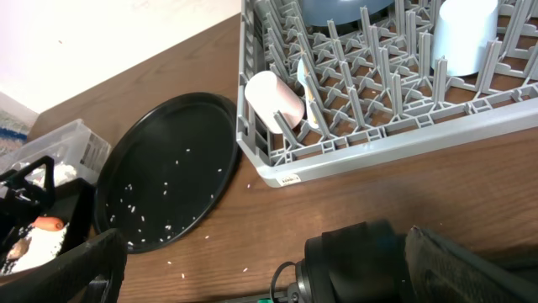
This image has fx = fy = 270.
### Does aligning the hand with the dishwasher rack located at (378, 150) involve moving right? Answer yes or no.
Yes.

### what's the forward distance to the dishwasher rack located at (378, 150) from the fingertips along the tool axis
Approximately 255 mm.

